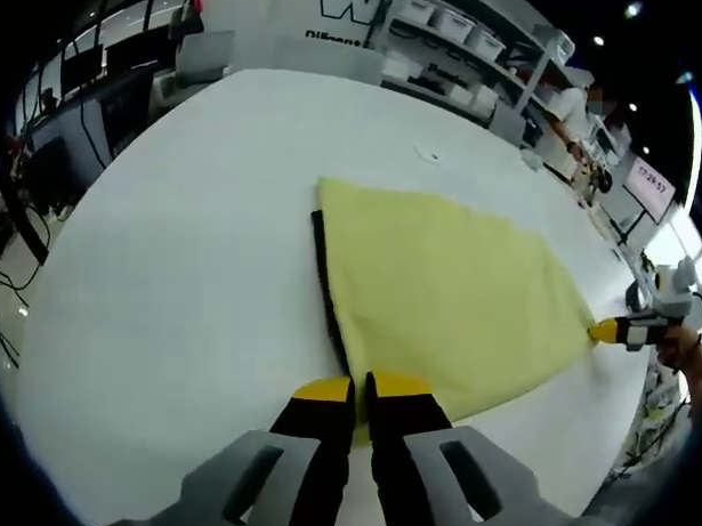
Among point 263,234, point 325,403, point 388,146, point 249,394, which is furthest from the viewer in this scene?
point 388,146

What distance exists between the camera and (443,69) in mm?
1828

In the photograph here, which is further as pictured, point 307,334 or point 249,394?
point 307,334

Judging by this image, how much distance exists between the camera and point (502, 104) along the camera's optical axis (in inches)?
60.83

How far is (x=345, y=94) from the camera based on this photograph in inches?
20.03

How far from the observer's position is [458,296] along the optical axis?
0.174m

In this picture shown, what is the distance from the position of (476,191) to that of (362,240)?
0.855 feet

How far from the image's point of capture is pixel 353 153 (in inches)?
11.44

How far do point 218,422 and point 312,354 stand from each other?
6.9cm

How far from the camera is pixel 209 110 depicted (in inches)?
12.03

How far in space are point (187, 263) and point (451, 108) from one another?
274.2 centimetres

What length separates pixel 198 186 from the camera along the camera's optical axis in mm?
190

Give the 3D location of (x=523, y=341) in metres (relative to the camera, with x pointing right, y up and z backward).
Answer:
(0.151, -0.069, -0.165)

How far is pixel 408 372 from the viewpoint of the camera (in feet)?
0.422

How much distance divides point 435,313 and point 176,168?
0.288 meters

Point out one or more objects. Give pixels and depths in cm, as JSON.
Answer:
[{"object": "white table", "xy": [167, 266], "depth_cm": 13.6}]

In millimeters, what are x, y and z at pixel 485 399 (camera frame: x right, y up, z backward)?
(92, -94, -128)

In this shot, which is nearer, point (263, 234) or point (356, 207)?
point (263, 234)
